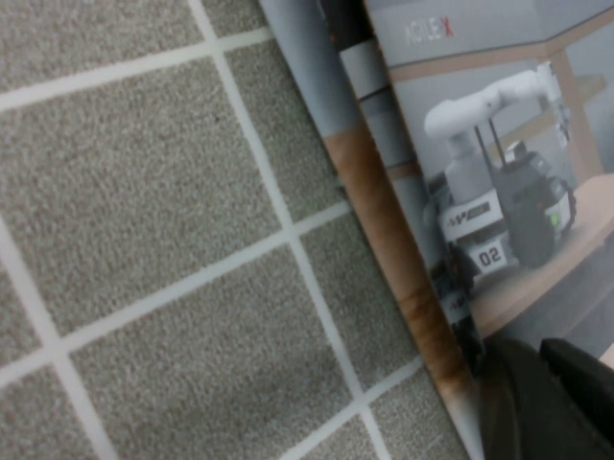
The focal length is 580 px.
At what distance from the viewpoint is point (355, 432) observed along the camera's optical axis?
0.395 ft

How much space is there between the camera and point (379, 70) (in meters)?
0.130

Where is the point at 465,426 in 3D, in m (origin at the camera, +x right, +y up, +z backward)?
(0.037, -0.043, -0.132)

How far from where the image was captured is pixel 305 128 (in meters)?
0.121

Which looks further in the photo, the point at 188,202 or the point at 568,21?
the point at 568,21

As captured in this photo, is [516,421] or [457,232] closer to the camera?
[516,421]

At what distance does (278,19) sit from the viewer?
117 millimetres

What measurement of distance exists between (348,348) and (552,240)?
6.8 centimetres

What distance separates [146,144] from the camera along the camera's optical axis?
0.102 meters

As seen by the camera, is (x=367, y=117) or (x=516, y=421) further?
(x=367, y=117)

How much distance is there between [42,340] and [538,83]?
135mm

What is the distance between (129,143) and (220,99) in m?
0.020

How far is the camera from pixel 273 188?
11.6 cm

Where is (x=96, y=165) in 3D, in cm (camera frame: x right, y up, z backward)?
(-3.5, 1.2, -9.8)

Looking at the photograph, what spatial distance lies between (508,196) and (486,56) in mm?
36

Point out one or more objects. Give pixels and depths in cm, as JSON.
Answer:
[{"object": "cover", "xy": [499, 183], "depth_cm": 14.5}]

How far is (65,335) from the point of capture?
9.3cm

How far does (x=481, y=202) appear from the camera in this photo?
142mm
